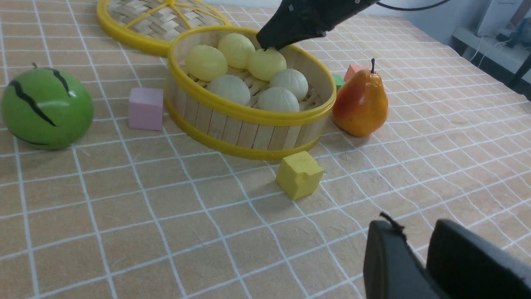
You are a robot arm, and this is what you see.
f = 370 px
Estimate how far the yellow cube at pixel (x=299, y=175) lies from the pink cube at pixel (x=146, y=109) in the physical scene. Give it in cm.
Around 18.2 cm.
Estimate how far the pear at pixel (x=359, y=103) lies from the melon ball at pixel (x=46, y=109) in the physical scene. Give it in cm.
Around 36.0 cm.
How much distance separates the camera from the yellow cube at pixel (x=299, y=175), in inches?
15.4 in.
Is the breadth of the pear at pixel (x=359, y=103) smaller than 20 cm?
Yes
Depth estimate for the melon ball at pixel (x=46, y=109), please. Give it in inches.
12.7 in, roughly.
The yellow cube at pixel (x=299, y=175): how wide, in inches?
It measures about 1.9 in.
